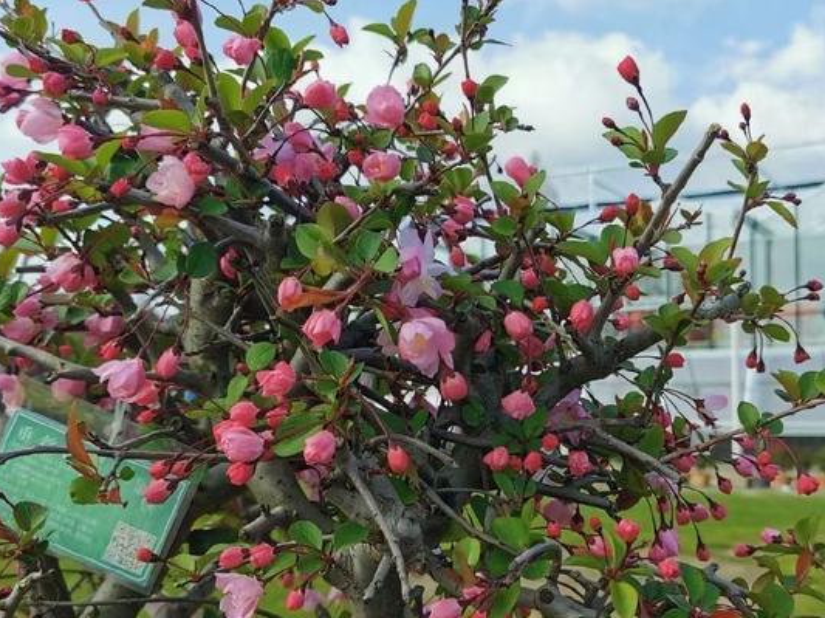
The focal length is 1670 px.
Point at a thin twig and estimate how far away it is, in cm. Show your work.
Pixel: (381, 524)
Edges: (349, 457), (409, 597)
Size in pixels = sqrt((409 - 349)^2 + (597 - 457)^2) = 152 px
True size ≈ 10.1 cm
Distance = focal length * true size / size in pixels = 1670 * 10.1 / 152 = 111.0 cm
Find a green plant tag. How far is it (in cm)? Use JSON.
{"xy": [87, 521], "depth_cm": 126.1}
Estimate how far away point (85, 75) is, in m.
1.246
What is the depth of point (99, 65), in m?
1.250
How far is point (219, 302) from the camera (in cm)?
130.1
